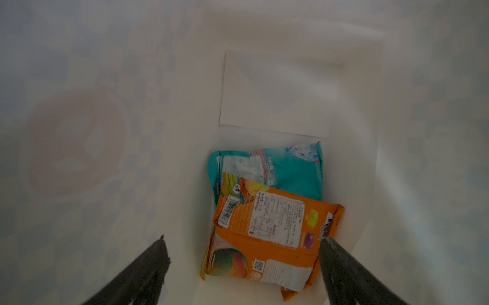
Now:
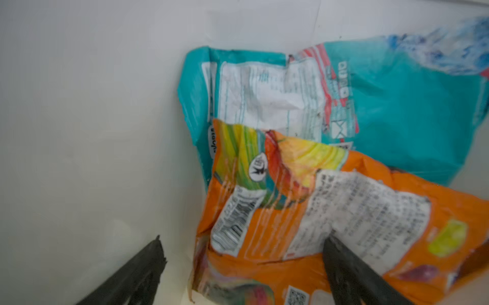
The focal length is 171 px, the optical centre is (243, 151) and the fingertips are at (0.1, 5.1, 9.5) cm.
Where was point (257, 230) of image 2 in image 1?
[235, 214]
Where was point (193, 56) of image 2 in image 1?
[213, 154]
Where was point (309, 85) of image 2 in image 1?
[257, 164]
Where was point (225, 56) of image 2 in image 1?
[225, 153]
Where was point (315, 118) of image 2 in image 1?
[260, 177]
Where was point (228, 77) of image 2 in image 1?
[226, 161]
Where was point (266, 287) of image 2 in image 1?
[242, 254]
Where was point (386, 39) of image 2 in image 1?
[284, 148]
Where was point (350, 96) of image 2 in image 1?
[273, 169]
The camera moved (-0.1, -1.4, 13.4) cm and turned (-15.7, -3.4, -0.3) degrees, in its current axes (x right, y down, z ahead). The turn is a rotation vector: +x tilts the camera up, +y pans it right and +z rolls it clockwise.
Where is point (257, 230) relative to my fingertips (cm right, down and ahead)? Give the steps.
Same point in image 1: (235, 214)
Lens distortion: small, but non-square pixels can throw off triangulation
Estimated depth ≈ 7.4 cm
Right of the camera ≈ 0.6 cm
Down from the camera ≈ 3.2 cm
Offset = (right, down, depth) - fingertips = (0.6, 3.2, 7.4) - (0.1, 5.1, 9.5) = (0.5, -1.9, -2.1) cm
Would closing now pinch that exact spot? no
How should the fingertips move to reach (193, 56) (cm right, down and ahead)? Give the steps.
Same point in image 1: (213, 154)
Lens distortion: small, but non-square pixels can throw off triangulation
Estimated depth ≈ 8.1 cm
Right of the camera ≈ -2.4 cm
Down from the camera ≈ -4.2 cm
Offset = (right, down, depth) - fingertips = (-2.4, -4.2, 8.1) - (0.1, 5.1, 9.5) = (-2.5, -9.3, -1.4) cm
Would closing now pinch that exact spot? no
